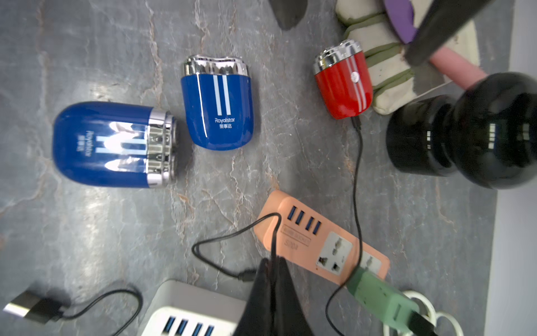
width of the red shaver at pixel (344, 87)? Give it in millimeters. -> 52 mm
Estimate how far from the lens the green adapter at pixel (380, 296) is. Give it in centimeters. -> 16.5 cm
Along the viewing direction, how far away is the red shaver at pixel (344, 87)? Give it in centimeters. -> 18.6 cm
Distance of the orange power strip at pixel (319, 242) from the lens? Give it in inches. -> 7.2 in
